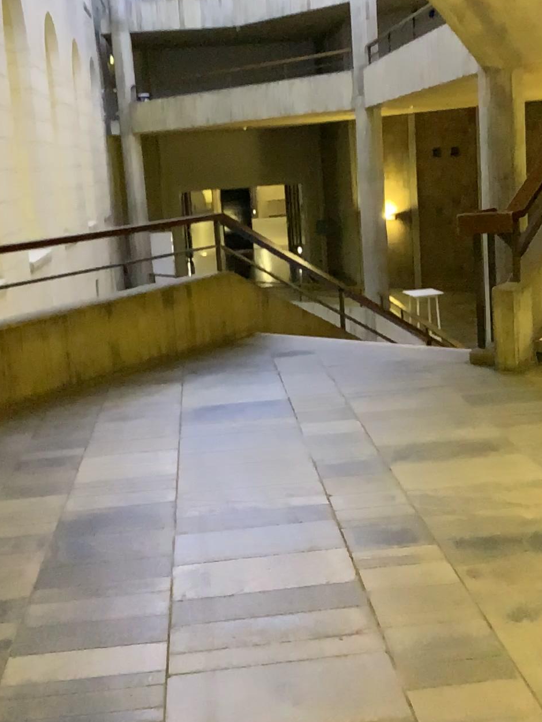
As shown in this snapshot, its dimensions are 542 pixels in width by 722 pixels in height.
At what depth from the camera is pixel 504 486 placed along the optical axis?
3.61 meters

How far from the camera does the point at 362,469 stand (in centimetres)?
389

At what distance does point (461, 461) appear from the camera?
3917 mm

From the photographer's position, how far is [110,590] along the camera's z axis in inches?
117

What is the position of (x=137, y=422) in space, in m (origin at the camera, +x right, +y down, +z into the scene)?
(-0.68, 0.31, 4.75)

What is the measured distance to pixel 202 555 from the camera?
125 inches

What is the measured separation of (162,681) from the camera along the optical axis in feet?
8.11

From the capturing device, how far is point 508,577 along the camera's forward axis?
2.90 metres

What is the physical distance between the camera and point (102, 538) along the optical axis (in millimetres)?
3366

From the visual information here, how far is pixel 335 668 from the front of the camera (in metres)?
2.48
